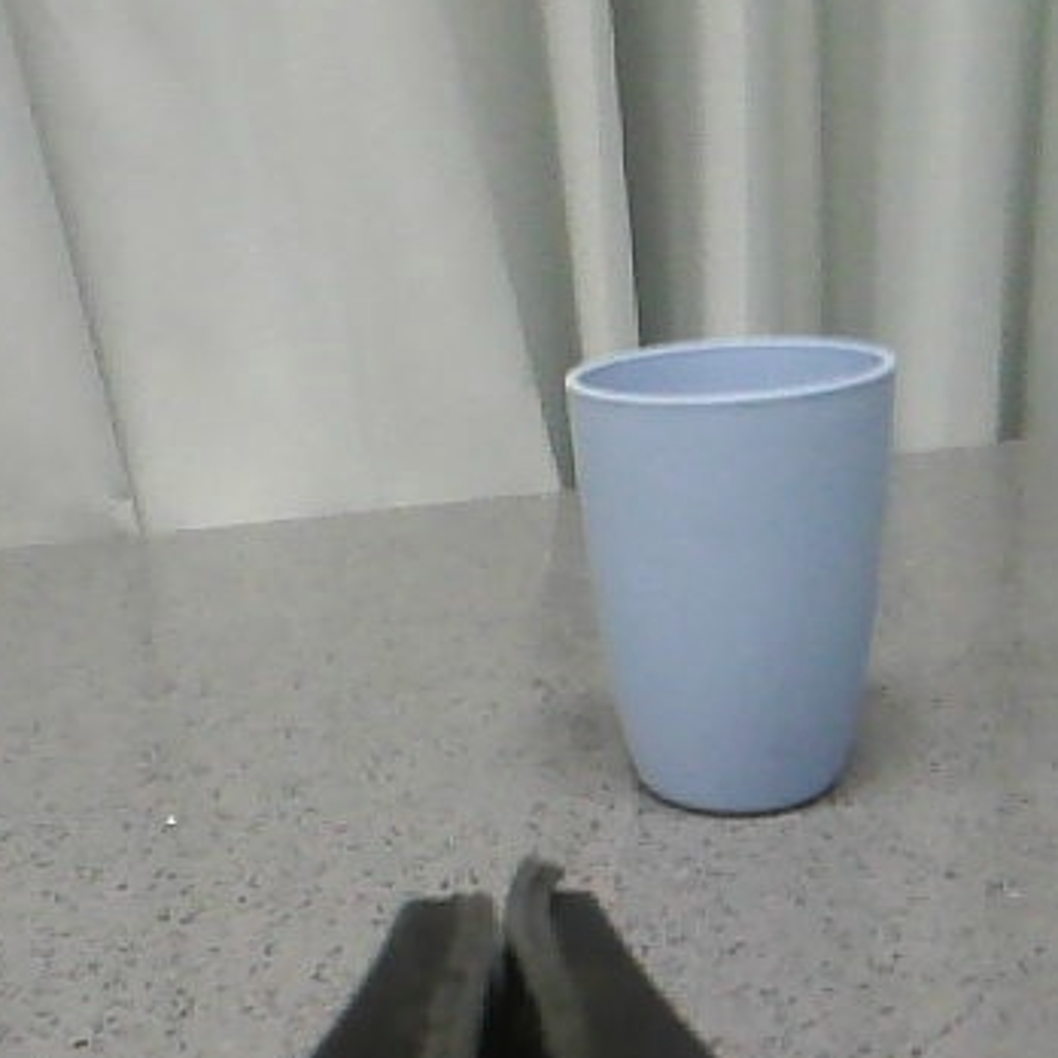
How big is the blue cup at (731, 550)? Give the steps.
Real span ≈ 12.4 cm
Endpoints: (731, 342), (731, 813)
Span in the image = 813 - 342 = 471 px
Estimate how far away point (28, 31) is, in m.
0.611
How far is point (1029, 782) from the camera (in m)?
0.374
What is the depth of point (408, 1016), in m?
0.097
